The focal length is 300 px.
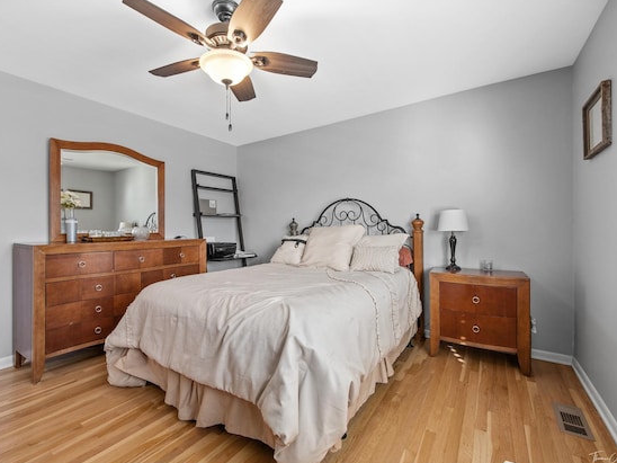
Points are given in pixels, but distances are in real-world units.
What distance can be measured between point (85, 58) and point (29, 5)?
53 cm

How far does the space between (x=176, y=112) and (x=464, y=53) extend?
283 cm

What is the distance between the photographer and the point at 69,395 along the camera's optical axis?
1989 mm

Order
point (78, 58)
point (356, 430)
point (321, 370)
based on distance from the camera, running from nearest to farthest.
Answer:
1. point (321, 370)
2. point (356, 430)
3. point (78, 58)

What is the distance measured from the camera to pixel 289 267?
3108 mm

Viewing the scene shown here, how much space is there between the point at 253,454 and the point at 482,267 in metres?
2.41

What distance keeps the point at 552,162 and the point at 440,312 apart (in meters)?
1.56

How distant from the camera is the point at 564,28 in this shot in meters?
2.15

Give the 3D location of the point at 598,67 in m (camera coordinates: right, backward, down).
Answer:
(1.84, -2.07, -1.05)

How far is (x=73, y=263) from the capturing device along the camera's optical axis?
2378 millimetres

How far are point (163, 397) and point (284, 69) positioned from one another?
7.75ft

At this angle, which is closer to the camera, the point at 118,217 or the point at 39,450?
the point at 39,450

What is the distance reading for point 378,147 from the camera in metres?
3.49

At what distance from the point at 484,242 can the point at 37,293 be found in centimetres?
377

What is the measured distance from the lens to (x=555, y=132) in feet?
8.78

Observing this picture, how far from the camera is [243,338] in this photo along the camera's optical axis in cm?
149

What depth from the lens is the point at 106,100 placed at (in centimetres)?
299

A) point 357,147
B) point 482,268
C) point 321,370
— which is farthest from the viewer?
point 357,147

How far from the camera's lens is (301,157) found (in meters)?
4.08

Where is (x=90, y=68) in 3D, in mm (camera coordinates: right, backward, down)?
(-1788, -2387, -1336)

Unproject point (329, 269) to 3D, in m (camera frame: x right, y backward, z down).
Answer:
(0.19, -2.90, 0.37)

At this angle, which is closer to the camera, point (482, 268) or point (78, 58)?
point (78, 58)
